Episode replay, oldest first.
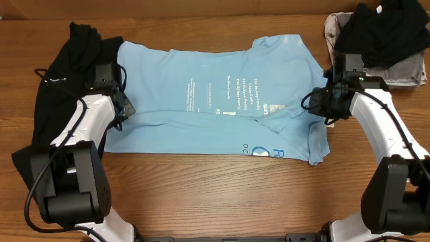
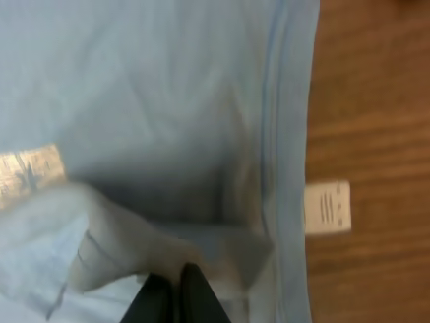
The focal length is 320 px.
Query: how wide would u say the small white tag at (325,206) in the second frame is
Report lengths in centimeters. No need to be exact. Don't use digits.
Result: two centimetres
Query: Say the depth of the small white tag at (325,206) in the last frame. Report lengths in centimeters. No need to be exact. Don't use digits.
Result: seventeen centimetres
